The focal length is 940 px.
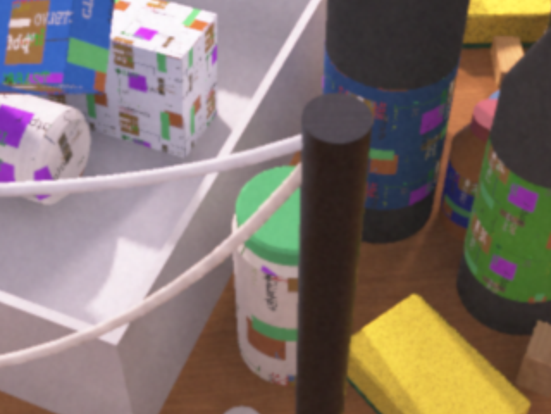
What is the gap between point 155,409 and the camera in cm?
60.7

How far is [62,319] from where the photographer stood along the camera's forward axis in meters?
0.517

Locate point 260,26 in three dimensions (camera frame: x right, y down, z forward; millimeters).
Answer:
(-13, -163, 843)

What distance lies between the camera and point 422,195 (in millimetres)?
674

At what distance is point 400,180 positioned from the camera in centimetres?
64.7

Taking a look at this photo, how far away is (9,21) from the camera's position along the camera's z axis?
1.967 ft

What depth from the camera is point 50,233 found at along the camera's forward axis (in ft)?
2.309

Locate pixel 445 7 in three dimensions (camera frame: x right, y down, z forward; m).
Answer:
(0.098, -0.115, 0.539)

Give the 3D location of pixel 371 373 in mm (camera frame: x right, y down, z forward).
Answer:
(59, 102, 593)

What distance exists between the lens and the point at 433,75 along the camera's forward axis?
57.8 centimetres

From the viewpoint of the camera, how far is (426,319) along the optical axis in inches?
24.31

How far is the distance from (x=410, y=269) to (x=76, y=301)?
0.784ft

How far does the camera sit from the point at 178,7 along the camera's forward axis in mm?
721
